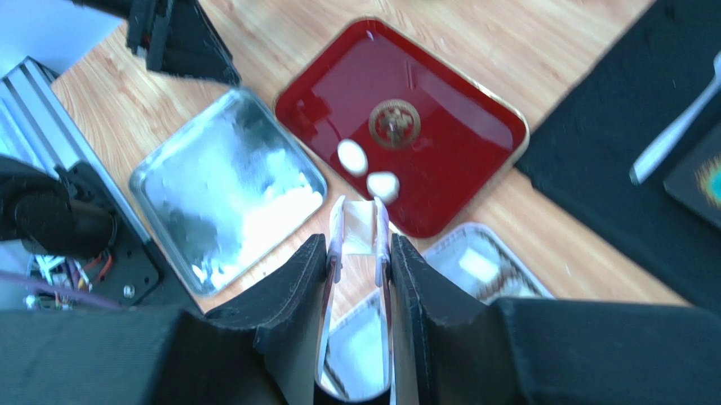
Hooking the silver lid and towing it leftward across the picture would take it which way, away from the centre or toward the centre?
Away from the centre.
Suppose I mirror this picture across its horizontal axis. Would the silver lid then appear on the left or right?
Left.
